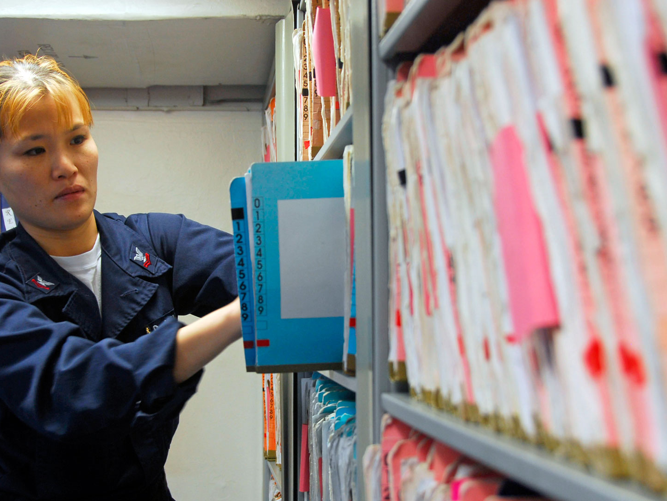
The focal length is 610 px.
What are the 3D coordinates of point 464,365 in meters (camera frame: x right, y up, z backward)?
(0.12, -0.10, -0.55)

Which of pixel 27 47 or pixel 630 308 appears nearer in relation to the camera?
pixel 630 308

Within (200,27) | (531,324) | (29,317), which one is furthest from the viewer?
(200,27)

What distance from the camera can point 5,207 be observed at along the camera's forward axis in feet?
7.63

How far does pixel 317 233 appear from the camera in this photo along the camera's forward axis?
86cm

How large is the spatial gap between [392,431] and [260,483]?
2154 millimetres

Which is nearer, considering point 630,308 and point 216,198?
point 630,308

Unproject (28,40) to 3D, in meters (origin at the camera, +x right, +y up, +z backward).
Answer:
(-1.07, 0.73, -2.11)

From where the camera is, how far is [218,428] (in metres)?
2.69

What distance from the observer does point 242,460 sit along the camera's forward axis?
2.69 metres

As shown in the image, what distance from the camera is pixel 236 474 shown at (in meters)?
2.68

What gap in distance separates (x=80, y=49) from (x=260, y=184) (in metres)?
1.73

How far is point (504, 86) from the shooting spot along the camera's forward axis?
0.45 m

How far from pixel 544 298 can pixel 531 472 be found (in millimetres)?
124

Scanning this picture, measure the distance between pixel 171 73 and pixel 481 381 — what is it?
7.60 ft

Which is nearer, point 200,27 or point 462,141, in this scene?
point 462,141

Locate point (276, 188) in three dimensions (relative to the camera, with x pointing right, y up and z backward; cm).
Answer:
(-8, 9, -84)

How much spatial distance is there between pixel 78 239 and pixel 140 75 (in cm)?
139

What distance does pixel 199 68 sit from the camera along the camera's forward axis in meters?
2.48

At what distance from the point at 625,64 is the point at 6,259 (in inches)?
48.7

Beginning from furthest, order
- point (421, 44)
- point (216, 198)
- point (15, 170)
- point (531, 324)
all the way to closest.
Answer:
1. point (216, 198)
2. point (15, 170)
3. point (421, 44)
4. point (531, 324)

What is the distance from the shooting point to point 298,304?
0.86 meters

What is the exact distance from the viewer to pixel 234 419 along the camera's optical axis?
8.88ft
